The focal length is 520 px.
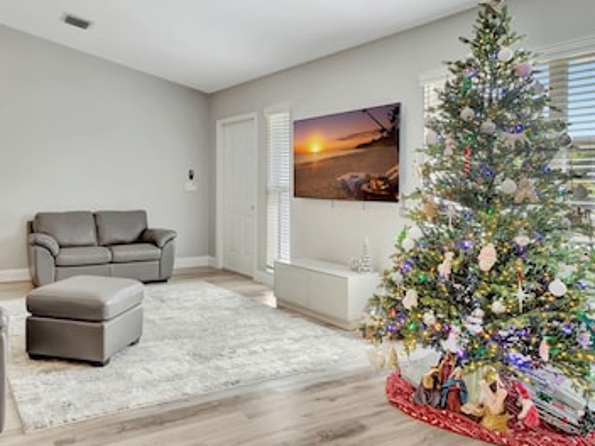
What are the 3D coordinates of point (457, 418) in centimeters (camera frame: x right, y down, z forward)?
(83, 103, 302)

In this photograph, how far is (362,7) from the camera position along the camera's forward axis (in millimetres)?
4199

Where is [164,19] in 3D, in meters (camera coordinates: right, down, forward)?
(-1.32, -2.03, 4.93)

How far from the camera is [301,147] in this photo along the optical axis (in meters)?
5.84

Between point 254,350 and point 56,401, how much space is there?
1.49 metres

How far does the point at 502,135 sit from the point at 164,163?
5.42m

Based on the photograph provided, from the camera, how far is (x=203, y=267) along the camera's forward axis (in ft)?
25.3

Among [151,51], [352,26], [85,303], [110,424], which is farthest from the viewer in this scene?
[151,51]

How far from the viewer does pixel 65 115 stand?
21.3 ft

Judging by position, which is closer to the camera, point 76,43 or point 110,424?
point 110,424

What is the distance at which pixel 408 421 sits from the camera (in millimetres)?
3003

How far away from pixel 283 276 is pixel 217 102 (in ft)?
11.2

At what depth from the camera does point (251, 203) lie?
6954mm

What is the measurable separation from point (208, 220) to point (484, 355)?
5.55m

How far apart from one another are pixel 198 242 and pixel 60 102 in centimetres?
282

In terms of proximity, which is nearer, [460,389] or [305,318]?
[460,389]

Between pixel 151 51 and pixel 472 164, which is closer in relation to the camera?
pixel 472 164

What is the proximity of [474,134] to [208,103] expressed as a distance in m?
5.48

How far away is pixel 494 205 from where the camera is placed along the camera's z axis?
2963mm

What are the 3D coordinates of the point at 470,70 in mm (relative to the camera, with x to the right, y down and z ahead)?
(959, -870, 3022)

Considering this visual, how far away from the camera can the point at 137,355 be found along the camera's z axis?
12.3ft

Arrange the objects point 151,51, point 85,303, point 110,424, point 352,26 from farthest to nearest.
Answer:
point 151,51
point 352,26
point 85,303
point 110,424

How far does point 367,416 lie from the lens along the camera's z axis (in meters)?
3.03
